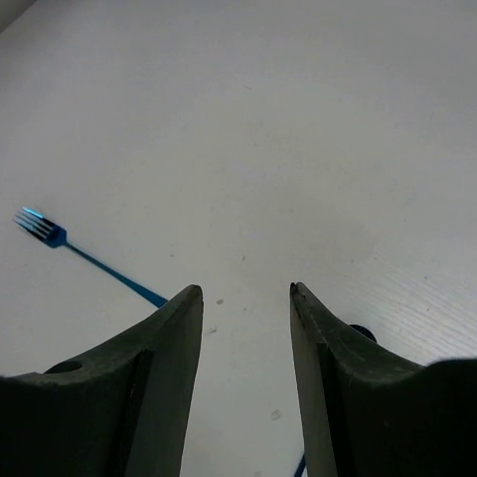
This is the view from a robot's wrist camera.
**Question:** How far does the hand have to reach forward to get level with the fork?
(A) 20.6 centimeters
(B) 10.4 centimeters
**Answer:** (A) 20.6 centimeters

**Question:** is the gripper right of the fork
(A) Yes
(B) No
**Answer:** (A) Yes

